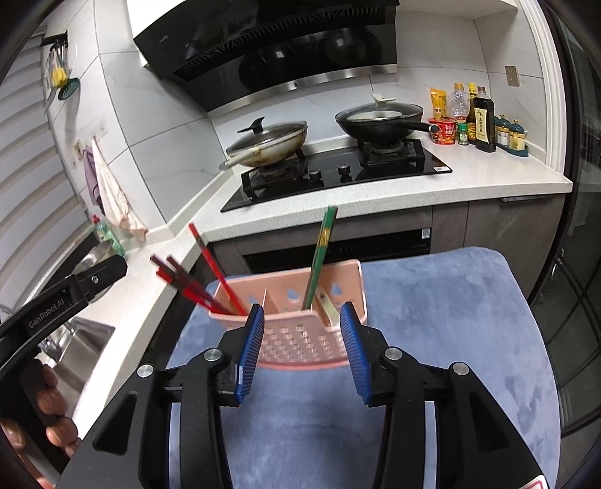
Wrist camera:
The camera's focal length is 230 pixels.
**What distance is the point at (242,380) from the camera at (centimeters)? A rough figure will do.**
7 cm

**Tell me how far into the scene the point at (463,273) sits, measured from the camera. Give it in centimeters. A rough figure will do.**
36 cm

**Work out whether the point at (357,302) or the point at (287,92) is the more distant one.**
the point at (287,92)

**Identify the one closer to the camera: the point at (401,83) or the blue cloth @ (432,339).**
the blue cloth @ (432,339)

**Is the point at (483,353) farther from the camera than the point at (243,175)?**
no

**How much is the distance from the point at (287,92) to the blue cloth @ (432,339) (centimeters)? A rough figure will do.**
107 cm

